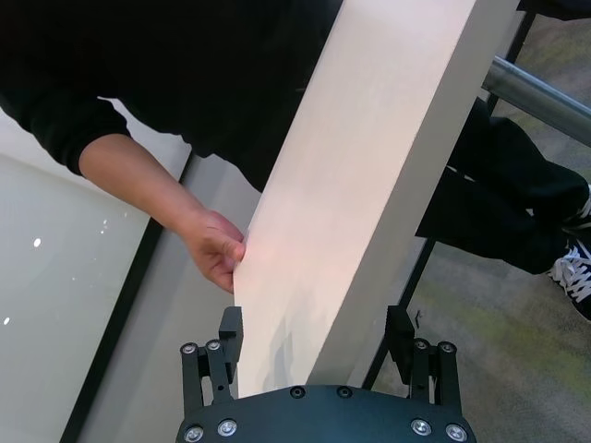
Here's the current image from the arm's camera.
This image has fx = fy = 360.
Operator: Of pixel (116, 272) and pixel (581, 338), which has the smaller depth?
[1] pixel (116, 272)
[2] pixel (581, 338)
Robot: 2
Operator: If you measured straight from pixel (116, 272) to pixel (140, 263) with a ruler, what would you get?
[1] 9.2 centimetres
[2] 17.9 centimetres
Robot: 1
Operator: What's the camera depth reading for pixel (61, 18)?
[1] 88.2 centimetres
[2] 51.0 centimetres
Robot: 2
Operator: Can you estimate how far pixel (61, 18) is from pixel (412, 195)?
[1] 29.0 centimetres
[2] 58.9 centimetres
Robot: 2
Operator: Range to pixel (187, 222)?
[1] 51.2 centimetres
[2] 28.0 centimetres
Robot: 1
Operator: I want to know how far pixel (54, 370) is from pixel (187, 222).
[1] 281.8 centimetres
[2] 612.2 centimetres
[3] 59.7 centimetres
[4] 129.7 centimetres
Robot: 4
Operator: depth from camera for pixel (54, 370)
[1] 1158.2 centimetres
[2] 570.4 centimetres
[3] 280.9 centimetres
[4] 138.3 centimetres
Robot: 4
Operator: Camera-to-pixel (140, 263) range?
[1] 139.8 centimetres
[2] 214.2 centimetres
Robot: 1
